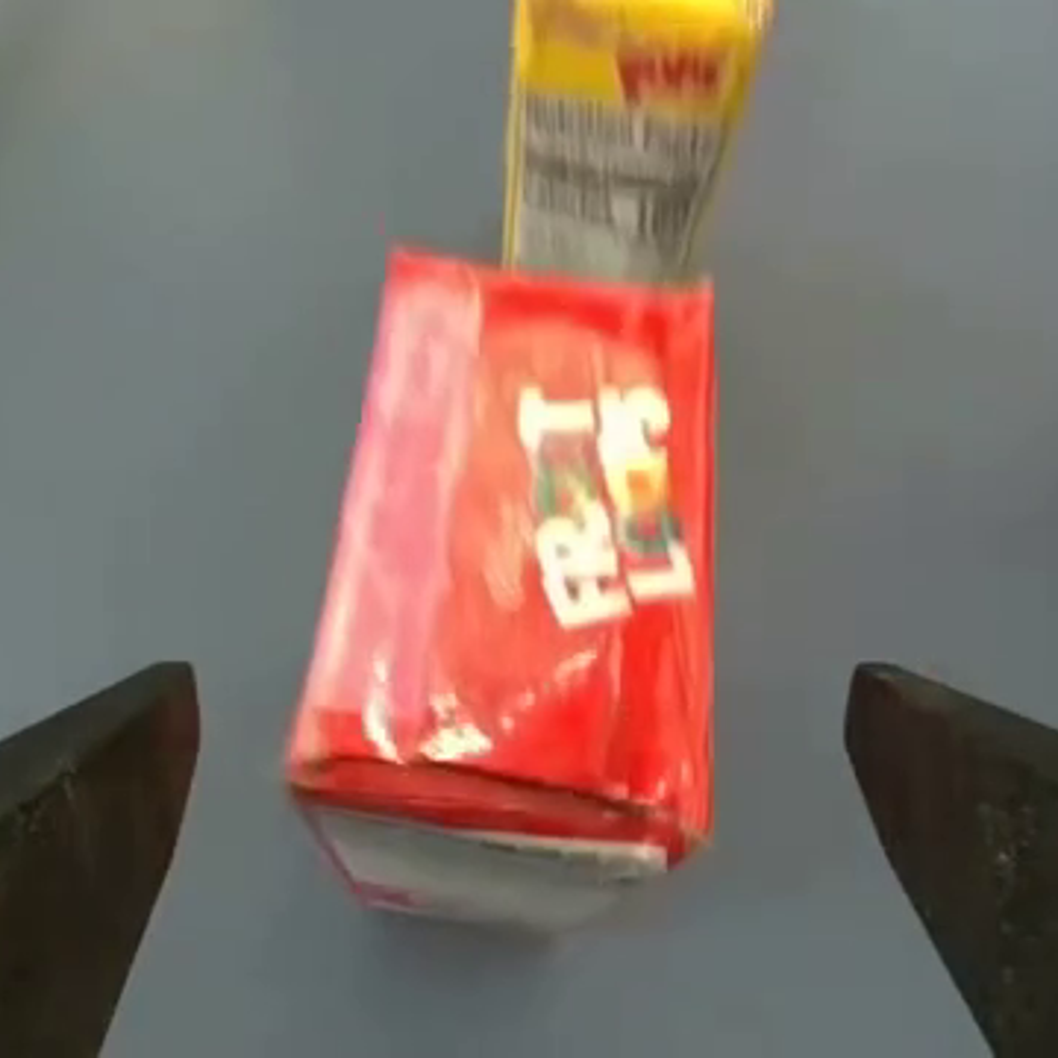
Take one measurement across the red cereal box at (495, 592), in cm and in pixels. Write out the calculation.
Physical size ≈ 4.2 cm
Edges: (330, 573), (710, 618)
Size in pixels = √((710 - 330)² + (618 - 573)²) = 383 px
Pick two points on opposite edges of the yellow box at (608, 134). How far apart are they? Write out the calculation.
Physical size ≈ 4.0 cm
Edges: (510, 127), (730, 143)
Size in pixels = √((730 - 510)² + (143 - 127)²) = 221 px
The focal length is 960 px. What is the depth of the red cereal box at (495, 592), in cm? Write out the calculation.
Distance = focal length · physical size / size in pixels = 960 · 4.2 / 383 = 10.5 cm
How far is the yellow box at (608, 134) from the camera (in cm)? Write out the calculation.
Distance = focal length · physical size / size in pixels = 960 · 4.0 / 221 = 17.4 cm
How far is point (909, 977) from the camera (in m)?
0.200
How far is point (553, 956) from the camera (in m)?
0.204
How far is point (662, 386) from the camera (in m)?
0.116
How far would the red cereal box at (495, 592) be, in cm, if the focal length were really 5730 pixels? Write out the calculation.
Distance = focal length · physical size / size in pixels = 5730 · 4.2 / 383 = 62.8 cm
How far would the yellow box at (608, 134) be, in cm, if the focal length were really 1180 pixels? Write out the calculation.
Distance = focal length · physical size / size in pixels = 1180 · 4.0 / 221 = 21.4 cm
